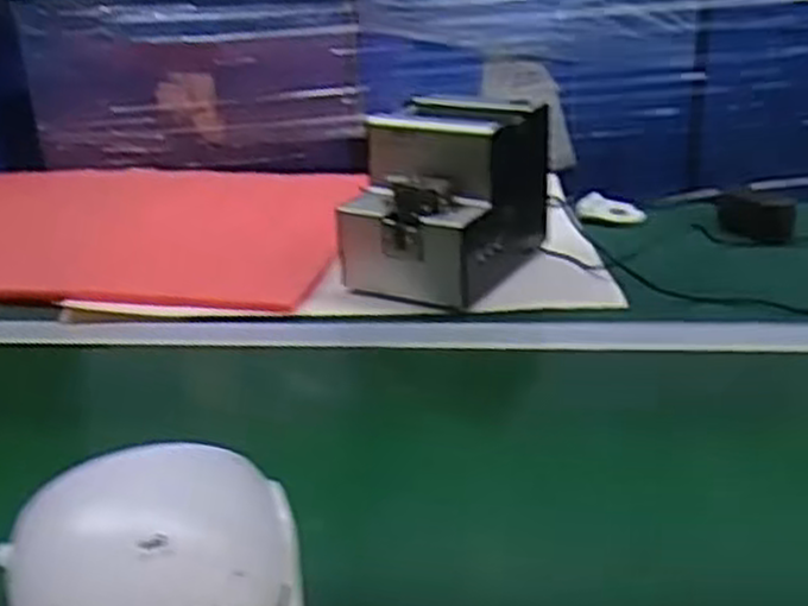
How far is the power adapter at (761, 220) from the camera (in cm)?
97.9
